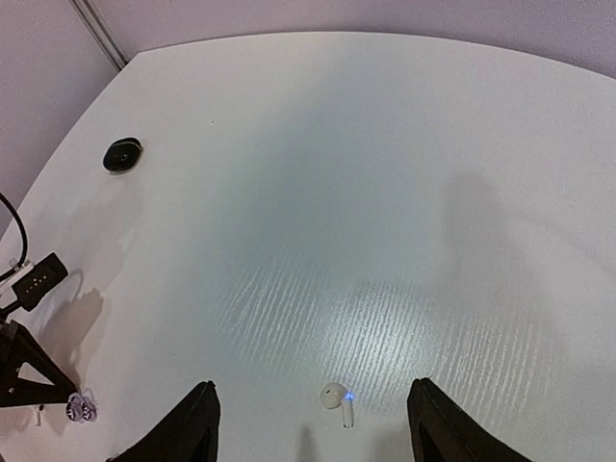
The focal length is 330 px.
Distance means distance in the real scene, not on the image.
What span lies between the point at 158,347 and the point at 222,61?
40.2cm

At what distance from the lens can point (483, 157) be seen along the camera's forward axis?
0.847ft

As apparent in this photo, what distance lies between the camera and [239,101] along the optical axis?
371 millimetres

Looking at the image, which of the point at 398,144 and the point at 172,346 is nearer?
the point at 172,346

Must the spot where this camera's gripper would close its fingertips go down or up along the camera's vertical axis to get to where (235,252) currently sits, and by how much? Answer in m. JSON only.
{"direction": "up", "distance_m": 0.034}

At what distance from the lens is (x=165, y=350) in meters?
0.24

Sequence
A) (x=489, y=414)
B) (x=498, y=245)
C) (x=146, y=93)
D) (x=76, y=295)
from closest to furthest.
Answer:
(x=489, y=414) → (x=498, y=245) → (x=76, y=295) → (x=146, y=93)

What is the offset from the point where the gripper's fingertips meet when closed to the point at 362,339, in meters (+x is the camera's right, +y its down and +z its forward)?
(0.034, 0.021, 0.119)

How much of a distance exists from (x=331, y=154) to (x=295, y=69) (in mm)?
160

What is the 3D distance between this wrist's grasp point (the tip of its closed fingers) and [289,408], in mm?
126

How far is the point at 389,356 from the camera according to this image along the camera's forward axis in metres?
0.20

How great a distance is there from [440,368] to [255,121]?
296mm

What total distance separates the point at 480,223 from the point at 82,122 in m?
0.63

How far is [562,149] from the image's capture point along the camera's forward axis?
9.56 inches

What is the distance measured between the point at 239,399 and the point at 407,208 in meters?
0.19

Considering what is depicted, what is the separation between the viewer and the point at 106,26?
0.51m

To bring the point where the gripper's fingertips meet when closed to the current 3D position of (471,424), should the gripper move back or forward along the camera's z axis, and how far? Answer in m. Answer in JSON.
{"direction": "back", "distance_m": 0.031}

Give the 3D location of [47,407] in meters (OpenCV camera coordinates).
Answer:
(-0.271, 0.184, 0.229)

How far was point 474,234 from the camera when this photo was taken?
22.8 centimetres

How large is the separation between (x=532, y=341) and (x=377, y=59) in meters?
0.34

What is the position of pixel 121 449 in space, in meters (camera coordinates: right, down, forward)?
(-0.156, 0.183, 0.200)

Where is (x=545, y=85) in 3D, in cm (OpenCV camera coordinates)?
(27.2, -16.7, 28.5)

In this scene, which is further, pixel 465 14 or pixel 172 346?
pixel 465 14

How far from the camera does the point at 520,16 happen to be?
0.29 m

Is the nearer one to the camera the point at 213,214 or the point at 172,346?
the point at 172,346

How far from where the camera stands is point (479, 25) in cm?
32.6

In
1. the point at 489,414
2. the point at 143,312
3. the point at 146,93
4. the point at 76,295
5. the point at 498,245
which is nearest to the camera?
the point at 489,414
